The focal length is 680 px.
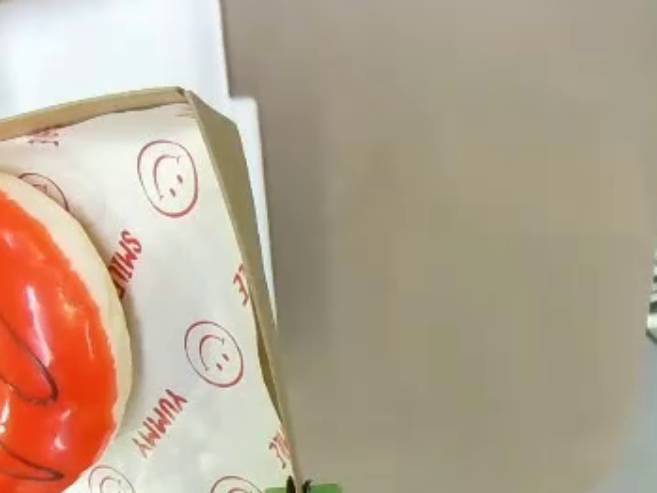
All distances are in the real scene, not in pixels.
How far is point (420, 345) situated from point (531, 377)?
85mm

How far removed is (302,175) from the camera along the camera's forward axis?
410 millimetres

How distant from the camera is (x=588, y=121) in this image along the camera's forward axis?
1.313 feet

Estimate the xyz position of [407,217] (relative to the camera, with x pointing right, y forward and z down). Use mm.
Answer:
(49, 420, -18)

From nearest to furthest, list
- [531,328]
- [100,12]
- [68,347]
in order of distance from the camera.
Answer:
[68,347] < [100,12] < [531,328]

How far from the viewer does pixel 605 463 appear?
487 mm

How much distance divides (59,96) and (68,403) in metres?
0.287

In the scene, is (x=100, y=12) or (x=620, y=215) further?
(x=620, y=215)

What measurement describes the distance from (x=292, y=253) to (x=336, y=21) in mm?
144

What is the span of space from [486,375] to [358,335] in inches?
3.73

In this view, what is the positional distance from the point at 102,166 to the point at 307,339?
301 millimetres

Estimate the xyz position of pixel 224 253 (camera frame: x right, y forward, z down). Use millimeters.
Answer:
(-24, 159, 1)

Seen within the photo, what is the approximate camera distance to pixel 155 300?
0.166 metres

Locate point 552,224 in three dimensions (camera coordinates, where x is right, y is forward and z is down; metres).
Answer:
(0.143, 0.421, -0.016)

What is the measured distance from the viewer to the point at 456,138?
40.4cm

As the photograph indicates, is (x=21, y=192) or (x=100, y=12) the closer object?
(x=21, y=192)

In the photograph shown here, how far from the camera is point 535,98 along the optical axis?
396mm

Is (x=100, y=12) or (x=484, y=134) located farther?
(x=484, y=134)

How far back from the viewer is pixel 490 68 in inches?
15.35

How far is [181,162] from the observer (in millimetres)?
155

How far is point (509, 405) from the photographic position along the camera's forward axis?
1.524 ft

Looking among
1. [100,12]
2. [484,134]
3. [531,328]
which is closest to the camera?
[100,12]

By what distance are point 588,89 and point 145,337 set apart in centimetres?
32.8
